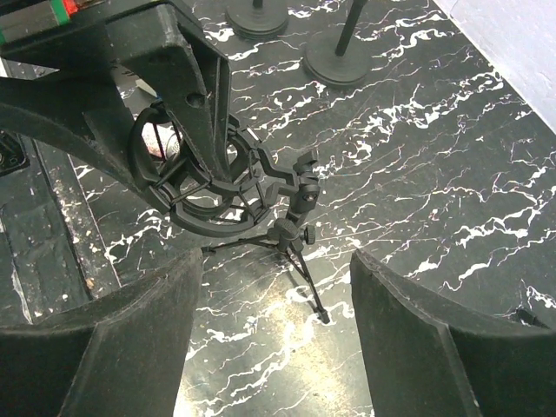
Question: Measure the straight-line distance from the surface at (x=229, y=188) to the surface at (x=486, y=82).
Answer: Just about 59.6 cm.

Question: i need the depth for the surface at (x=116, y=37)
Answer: The camera is 11.1 cm from the surface at (x=116, y=37).

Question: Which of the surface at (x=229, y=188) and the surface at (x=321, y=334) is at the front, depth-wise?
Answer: The surface at (x=229, y=188), by the look of it.

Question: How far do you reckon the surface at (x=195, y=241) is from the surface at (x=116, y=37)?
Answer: Looks like 34.3 cm.

